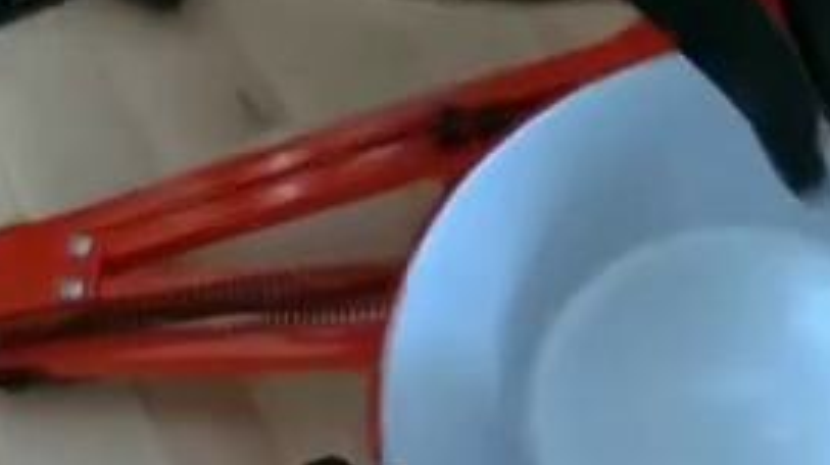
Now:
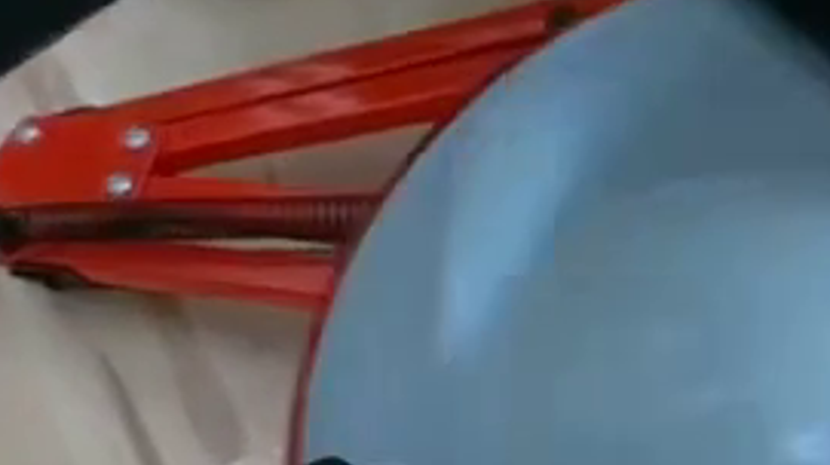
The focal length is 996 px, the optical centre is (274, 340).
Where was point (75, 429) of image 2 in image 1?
out of view
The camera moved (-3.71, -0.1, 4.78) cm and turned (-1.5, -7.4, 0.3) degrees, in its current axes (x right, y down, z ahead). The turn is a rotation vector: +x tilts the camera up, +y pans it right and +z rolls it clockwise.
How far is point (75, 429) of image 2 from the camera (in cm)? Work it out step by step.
Match in image 1: out of view, so can't triangulate
Estimated depth: about 26.0 cm
